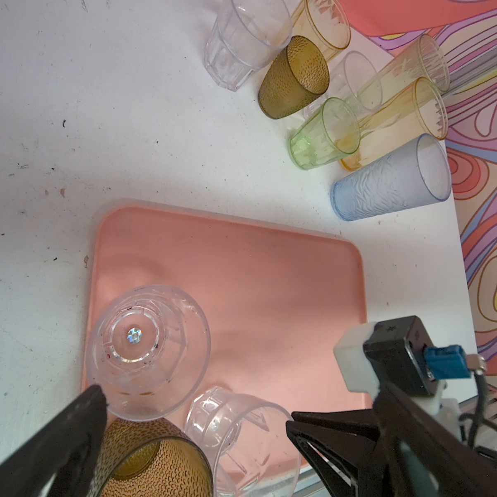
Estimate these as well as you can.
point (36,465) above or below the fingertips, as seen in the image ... Below.
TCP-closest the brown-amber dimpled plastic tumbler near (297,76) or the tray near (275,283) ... The tray.
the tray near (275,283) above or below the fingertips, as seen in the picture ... Above.
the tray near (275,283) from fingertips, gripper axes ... Right 1.9 inches; down 4.7 inches; forward 9.5 inches.
